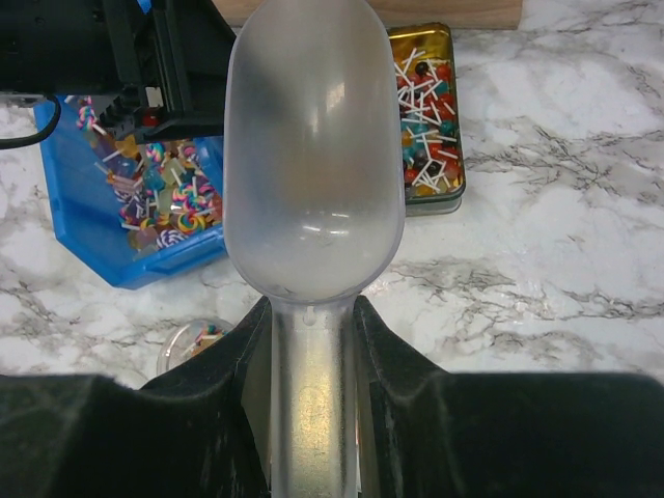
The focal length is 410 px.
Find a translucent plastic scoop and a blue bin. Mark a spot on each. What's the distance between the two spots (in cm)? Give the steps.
Translucent plastic scoop: at (314, 182), depth ≈ 12.5 cm
Blue bin: at (84, 202), depth ≈ 37.4 cm
Offset across the image ≈ 22.8 cm
Depth offset = 37.4 − 12.5 = 24.9 cm
Distance = √(offset across the image² + depth offset²) = √(22.8² + 24.9²) = 33.8 cm
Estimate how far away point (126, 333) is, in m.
0.43
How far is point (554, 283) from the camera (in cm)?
35.7
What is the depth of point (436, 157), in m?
0.38
